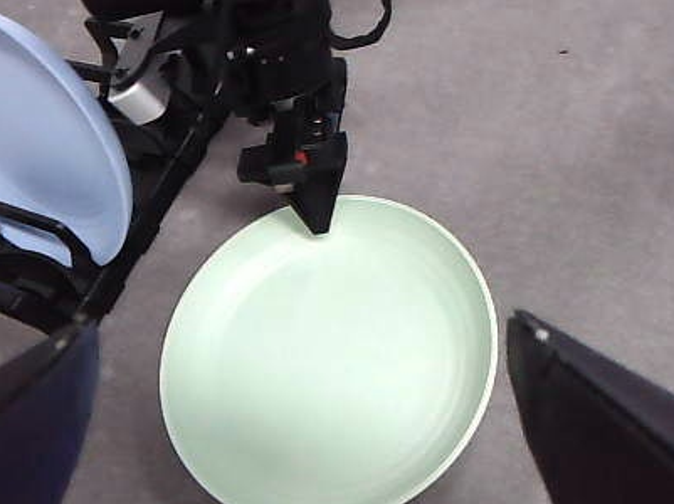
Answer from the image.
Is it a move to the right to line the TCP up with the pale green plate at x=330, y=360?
Yep
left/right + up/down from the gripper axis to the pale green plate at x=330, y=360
Right: 16mm / down: 185mm
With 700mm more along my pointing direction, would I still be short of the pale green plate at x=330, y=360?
Nope
